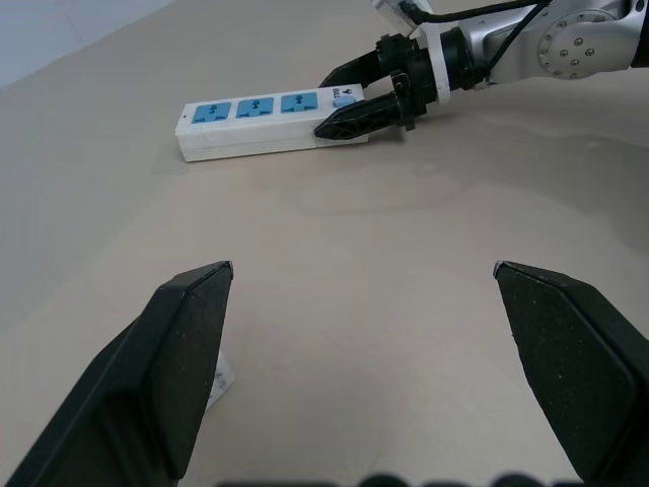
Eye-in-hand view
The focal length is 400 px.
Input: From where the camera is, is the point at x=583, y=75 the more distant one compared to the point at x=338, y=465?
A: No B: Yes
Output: B: Yes
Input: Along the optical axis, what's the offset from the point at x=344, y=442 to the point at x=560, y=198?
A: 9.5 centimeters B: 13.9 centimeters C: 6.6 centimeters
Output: A: 9.5 centimeters
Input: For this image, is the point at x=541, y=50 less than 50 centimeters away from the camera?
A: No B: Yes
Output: B: Yes
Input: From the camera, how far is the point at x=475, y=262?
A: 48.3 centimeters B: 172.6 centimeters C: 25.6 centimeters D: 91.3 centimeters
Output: C: 25.6 centimeters
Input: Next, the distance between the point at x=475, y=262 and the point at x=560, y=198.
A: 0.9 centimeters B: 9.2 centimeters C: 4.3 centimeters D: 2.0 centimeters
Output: B: 9.2 centimeters
